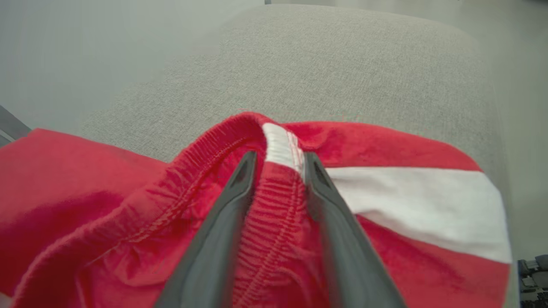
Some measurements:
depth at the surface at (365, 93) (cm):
23.9
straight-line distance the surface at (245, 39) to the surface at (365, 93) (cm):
23.6
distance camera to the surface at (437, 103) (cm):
22.3
